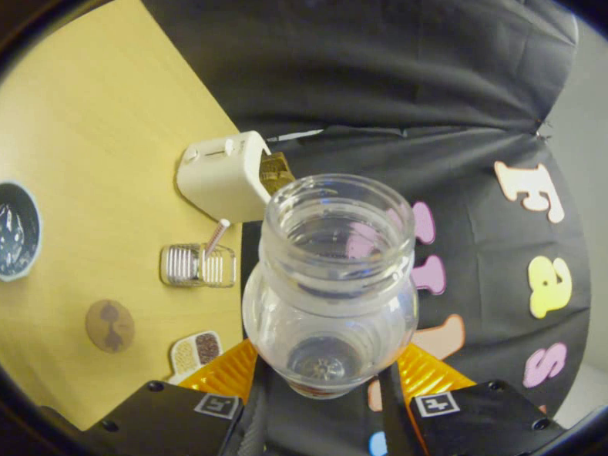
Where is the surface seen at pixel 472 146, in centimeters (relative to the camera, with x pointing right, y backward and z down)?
(63.4, -76.5, -36.9)

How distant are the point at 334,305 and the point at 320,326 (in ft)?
0.046

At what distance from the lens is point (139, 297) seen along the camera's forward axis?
1.009 ft

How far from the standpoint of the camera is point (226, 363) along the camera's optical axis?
0.098 meters

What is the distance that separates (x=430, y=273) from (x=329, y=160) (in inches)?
21.95

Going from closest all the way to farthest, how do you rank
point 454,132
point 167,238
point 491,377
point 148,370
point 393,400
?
point 393,400 → point 148,370 → point 167,238 → point 491,377 → point 454,132

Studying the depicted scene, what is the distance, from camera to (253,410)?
68mm

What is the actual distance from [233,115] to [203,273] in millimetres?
703

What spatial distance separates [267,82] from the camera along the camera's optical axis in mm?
665

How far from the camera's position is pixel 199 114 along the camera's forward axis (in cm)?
51.5

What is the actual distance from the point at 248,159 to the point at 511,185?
2.925 feet

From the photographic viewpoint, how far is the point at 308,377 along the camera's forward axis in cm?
8.4

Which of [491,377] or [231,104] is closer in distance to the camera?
[491,377]

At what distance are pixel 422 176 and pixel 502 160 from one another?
38.1 centimetres

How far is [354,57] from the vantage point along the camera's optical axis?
0.572 m

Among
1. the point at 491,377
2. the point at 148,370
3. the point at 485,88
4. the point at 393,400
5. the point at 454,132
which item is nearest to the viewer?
the point at 393,400

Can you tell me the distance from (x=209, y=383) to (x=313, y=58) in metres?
0.816

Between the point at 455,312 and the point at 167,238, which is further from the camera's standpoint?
the point at 455,312

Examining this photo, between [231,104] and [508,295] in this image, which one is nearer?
[508,295]

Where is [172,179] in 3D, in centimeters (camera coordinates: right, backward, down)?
(-25.2, -42.7, -10.7)

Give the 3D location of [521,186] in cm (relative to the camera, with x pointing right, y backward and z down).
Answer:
(80.1, -67.3, -19.3)

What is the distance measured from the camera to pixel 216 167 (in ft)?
1.322

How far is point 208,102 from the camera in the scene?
55.3cm
